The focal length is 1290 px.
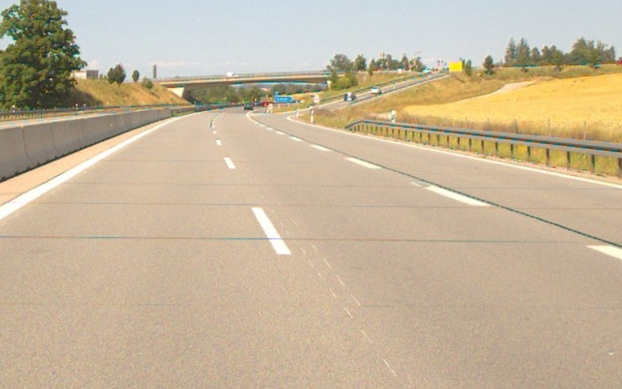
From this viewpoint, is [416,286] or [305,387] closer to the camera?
[305,387]

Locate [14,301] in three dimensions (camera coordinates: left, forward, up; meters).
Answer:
(2.29, 9.93, -0.79)

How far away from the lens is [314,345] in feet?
27.6

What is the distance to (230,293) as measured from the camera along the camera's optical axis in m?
10.6

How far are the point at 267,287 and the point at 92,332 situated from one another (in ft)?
8.45

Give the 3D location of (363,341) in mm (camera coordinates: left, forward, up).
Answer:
(-337, 8537, -912)

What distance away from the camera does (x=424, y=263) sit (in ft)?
41.8

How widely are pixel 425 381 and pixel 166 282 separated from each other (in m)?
4.20

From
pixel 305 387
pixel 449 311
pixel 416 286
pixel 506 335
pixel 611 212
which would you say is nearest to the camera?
pixel 305 387

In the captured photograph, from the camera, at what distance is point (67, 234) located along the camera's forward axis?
49.0 ft

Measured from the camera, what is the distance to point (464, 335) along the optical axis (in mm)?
8857

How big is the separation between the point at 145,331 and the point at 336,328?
132cm

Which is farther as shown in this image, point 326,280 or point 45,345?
point 326,280

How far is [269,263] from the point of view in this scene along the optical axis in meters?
12.5

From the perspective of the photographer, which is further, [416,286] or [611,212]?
[611,212]

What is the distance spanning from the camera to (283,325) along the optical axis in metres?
9.16

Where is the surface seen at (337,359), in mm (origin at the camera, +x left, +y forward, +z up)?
(-156, 7823, -939)

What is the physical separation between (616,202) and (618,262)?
324 inches

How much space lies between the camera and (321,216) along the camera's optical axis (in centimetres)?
1782

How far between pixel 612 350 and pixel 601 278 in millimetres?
3586

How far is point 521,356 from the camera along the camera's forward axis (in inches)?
317

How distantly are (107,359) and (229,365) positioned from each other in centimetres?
73

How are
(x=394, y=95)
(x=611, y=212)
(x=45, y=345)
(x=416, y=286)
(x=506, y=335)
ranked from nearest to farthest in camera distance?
(x=45, y=345)
(x=506, y=335)
(x=416, y=286)
(x=611, y=212)
(x=394, y=95)
